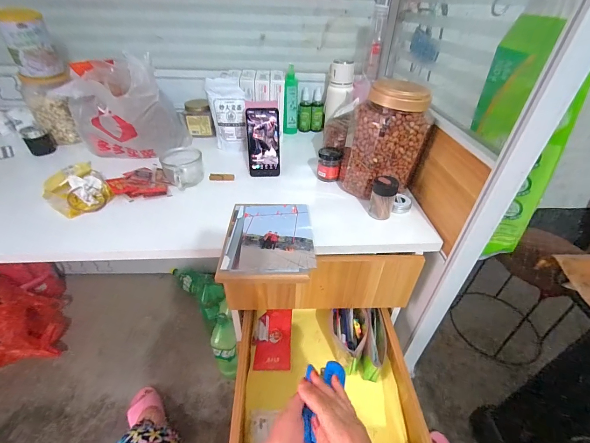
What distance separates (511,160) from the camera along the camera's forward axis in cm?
40.4

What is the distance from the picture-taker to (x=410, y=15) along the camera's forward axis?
2.750 ft

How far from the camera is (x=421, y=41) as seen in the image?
2.476 ft

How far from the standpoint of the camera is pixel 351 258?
1.843ft

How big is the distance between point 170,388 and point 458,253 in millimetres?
1058

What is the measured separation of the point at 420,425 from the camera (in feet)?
1.696

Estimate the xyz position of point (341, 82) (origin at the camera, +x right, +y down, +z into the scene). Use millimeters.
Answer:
(141, -420, 870)

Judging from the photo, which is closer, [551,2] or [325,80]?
[551,2]

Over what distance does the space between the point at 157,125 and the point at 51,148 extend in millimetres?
356

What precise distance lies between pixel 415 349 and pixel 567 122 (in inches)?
21.59

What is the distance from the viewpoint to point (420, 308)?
657 millimetres

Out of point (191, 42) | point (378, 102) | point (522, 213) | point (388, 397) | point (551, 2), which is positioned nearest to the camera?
point (551, 2)

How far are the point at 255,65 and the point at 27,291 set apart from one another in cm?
120.8

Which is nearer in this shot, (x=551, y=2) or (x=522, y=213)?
(x=551, y=2)

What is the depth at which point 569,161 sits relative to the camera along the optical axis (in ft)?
4.193

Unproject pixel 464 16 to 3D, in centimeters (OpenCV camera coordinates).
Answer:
(47.6, -57.6, 80.6)

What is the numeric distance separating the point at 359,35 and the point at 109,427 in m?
1.484

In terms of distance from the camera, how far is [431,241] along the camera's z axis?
56.3 centimetres

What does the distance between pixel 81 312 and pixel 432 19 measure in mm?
1703

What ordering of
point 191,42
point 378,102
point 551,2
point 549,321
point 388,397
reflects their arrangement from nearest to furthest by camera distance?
point 551,2 → point 378,102 → point 388,397 → point 191,42 → point 549,321

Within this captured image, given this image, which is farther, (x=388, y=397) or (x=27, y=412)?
(x=27, y=412)

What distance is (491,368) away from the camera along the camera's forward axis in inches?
45.20

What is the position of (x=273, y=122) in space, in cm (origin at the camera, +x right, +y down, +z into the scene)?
(-5.1, -23.5, 68.4)
